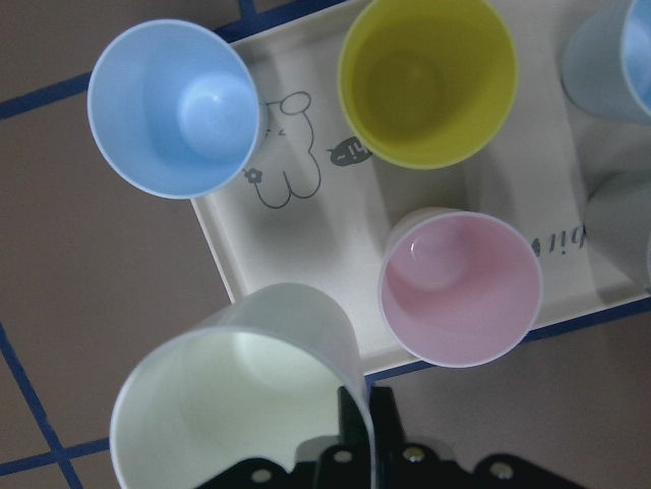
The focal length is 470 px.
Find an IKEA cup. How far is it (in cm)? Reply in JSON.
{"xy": [428, 66], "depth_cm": 27.3}
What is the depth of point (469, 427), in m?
0.332
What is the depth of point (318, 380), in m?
0.218
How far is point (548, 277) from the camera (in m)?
0.303
